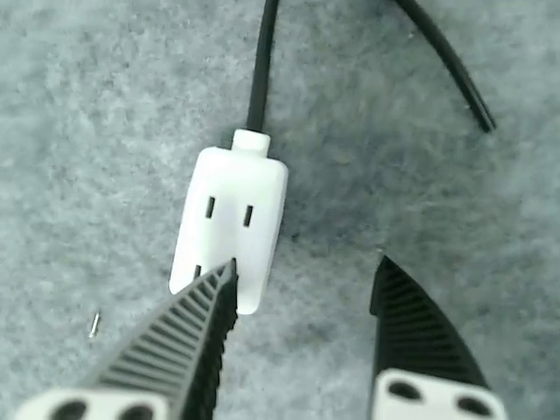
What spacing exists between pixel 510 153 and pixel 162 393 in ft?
0.370

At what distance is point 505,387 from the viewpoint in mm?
128

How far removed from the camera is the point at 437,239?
124mm

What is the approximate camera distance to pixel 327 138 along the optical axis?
0.123 m

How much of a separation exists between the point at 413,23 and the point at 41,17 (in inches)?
4.56

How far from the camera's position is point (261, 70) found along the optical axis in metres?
0.121

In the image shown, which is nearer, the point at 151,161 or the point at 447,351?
the point at 447,351

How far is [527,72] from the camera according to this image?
11.3 centimetres

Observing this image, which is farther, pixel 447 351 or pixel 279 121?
pixel 279 121

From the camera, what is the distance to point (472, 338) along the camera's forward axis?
0.127m

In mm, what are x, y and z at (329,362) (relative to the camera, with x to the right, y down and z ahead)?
(19, 51, 131)

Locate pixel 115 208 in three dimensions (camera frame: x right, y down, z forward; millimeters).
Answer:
(-51, 1, 132)

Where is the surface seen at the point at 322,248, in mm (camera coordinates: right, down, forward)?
(16, 13, 127)

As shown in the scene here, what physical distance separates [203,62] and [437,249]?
0.305ft

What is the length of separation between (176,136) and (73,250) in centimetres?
5.3

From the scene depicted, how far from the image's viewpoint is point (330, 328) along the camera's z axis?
13.0 centimetres

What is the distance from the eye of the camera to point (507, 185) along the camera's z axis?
0.120m

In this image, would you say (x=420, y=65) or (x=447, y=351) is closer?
(x=447, y=351)

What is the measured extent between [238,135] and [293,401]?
90 millimetres

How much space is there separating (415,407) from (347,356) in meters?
0.064

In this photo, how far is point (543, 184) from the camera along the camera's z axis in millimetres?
119
